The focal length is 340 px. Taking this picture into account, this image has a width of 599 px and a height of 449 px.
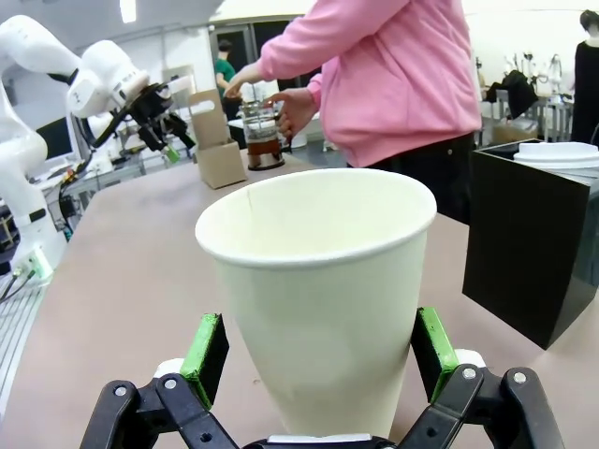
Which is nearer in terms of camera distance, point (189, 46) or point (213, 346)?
point (213, 346)

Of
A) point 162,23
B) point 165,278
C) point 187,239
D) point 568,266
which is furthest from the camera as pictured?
point 162,23

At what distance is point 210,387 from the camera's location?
0.113 m

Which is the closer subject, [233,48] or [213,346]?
[213,346]

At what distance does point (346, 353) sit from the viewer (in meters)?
0.103

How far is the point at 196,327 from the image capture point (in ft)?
1.064

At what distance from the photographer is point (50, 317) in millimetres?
361

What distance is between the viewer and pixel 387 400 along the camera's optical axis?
132mm

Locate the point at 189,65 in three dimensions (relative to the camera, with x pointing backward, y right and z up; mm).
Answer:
(-5779, -2104, 3187)

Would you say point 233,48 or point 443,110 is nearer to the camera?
point 443,110

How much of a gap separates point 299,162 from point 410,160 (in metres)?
0.341

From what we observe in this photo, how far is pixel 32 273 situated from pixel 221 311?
745 millimetres

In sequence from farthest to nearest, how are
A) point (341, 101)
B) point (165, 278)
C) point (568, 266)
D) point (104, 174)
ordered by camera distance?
point (104, 174) → point (341, 101) → point (165, 278) → point (568, 266)

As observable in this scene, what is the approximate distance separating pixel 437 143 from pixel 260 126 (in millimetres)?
442

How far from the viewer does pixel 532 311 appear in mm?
228

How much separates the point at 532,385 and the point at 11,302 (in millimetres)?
1044

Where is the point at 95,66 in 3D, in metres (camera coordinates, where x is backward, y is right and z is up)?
(-0.585, -0.441, 0.359)

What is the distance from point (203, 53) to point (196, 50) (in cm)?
16.3

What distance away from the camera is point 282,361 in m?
0.111

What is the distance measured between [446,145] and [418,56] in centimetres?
17.4

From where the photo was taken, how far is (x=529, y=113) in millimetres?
3881

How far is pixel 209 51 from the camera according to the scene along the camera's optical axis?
19.263 ft

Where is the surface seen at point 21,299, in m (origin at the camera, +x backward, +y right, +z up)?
(-0.680, -0.744, -0.181)
